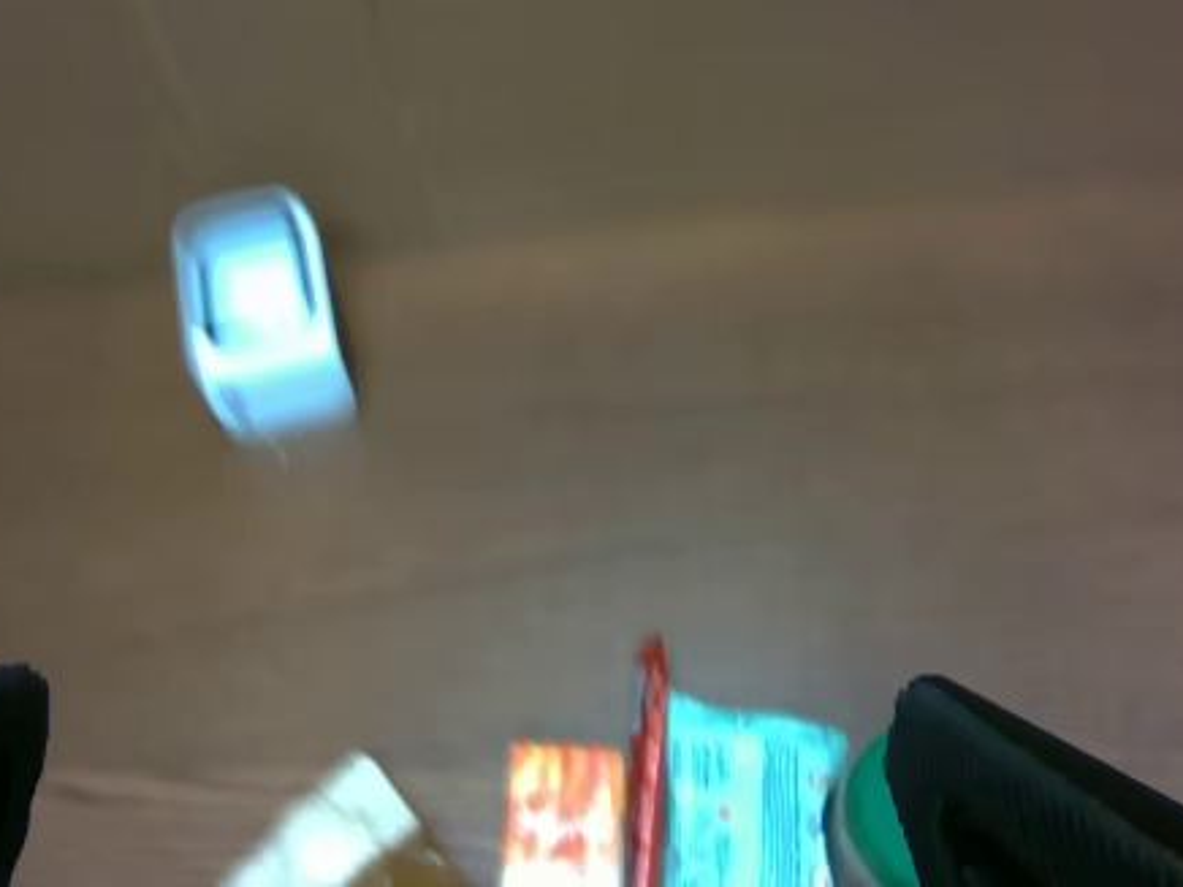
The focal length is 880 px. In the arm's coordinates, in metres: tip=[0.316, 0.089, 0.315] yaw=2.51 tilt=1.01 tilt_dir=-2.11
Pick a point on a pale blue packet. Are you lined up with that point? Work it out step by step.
Pale blue packet: at (755, 763)
Spot straight below the gripper: below the picture
Offset right in the picture ≈ 0.075 m
Offset up in the picture ≈ 0.051 m
Picture right, in the arm's axes = (cos(yaw), sin(yaw)) = (cos(2.51), sin(2.51)) = (-0.807, 0.590)
Picture up, in the arm's axes = (-sin(yaw), cos(yaw)) = (-0.590, -0.807)
Move = offset right × picture right + offset up × picture up = 0.075 × (-0.807, 0.590) + 0.051 × (-0.590, -0.807) = (-0.091, 0.003) m
Target = tip + move = (0.316, 0.089) + (-0.091, 0.003) = (0.225, 0.092) m
Length of the move = √((-0.091)² + 0.003²) = 0.091 m
Lined up (within 0.02 m)? 0.091 ≥ 0.02, so no
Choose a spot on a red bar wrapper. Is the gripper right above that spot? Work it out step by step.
Red bar wrapper: at (652, 657)
Spot straight below the gripper: below the picture
Offset right in the picture ≈ 0.036 m
Offset up in the picture ≈ 0.101 m
Picture right, in the arm's axes = (cos(yaw), sin(yaw)) = (cos(2.51), sin(2.51)) = (-0.807, 0.590)
Picture up, in the arm's axes = (-sin(yaw), cos(yaw)) = (-0.590, -0.807)
Move = offset right × picture right + offset up × picture up = 0.036 × (-0.807, 0.590) + 0.101 × (-0.590, -0.807) = (-0.089, -0.060) m
Target = tip + move = (0.316, 0.089) + (-0.089, -0.060) = (0.227, 0.029) m
Length of the move = √((-0.089)² + (-0.060)²) = 0.107 m
Lined up (within 0.02 m)? 0.107 ≥ 0.02, so no
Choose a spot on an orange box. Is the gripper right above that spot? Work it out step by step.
Orange box: at (568, 777)
Spot straight below the gripper: below the picture
Offset right in the picture ≈ -0.005 m
Offset up in the picture ≈ 0.048 m
Picture right, in the arm's axes = (cos(yaw), sin(yaw)) = (cos(2.51), sin(2.51)) = (-0.807, 0.590)
Picture up, in the arm's axes = (-sin(yaw), cos(yaw)) = (-0.590, -0.807)
Move = offset right × picture right + offset up × picture up = -0.005 × (-0.807, 0.590) + 0.048 × (-0.590, -0.807) = (-0.024, -0.042) m
Target = tip + move = (0.316, 0.089) + (-0.024, -0.042) = (0.292, 0.047) m
Length of the move = √((-0.024)² + (-0.042)²) = 0.048 m
Lined up (within 0.02 m)? 0.048 ≥ 0.02, so no
